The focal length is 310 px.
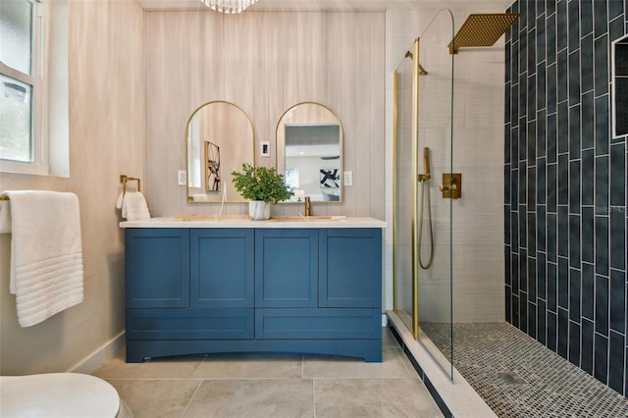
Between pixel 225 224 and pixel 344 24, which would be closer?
pixel 225 224

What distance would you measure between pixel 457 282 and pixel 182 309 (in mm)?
1774

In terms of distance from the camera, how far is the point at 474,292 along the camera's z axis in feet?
7.59

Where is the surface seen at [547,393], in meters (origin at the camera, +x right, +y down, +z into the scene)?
(1.17, 0.93, 1.54)

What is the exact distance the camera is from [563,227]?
6.17 ft

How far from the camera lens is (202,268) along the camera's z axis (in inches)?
73.8

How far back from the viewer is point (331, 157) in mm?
2418

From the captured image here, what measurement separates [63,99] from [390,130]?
2105mm

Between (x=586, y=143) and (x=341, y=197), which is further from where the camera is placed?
(x=341, y=197)

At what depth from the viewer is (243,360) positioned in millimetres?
1937

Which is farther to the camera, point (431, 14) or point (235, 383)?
point (431, 14)

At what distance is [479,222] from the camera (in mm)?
2406

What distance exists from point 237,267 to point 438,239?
1.20 meters

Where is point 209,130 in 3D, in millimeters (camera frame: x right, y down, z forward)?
(-821, -613, 2412)

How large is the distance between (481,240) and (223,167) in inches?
82.5

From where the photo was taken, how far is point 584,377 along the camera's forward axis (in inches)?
66.3

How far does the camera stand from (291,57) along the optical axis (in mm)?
2402

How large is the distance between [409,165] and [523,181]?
0.91 metres

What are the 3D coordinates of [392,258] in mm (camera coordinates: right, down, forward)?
(634, 398, 2465)

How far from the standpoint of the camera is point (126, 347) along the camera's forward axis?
6.33 ft

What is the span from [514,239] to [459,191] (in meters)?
0.57
